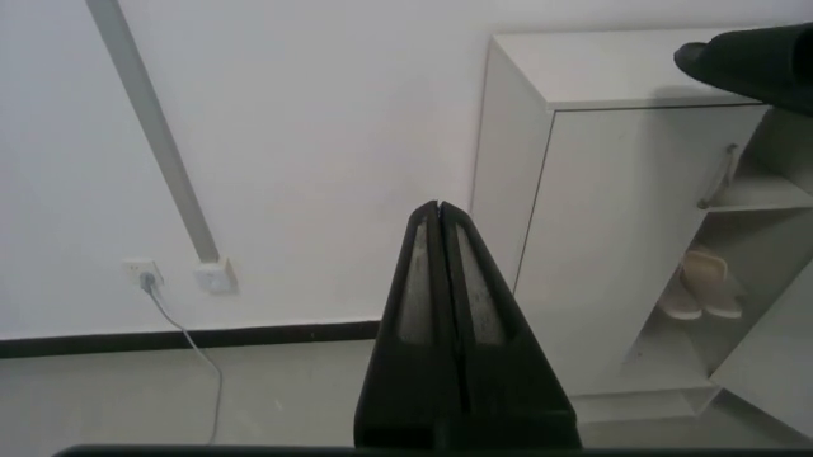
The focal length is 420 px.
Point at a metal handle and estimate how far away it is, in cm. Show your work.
Location: (724, 178)
Opposite edges: (706, 209), (738, 147)
Apparent span = sqrt((738 - 706)**2 + (209 - 147)**2) = 70 px
Actual span ~ 7.5 cm
Depth = focal length * actual span / apparent span = 420 * 7.5 / 70 = 45.0 cm
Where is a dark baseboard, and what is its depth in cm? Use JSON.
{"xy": [351, 330], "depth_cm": 97.1}
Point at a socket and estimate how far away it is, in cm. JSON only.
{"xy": [136, 265], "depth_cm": 81.4}
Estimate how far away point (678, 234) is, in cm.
50.5
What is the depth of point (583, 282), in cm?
54.7
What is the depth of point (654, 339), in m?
0.848
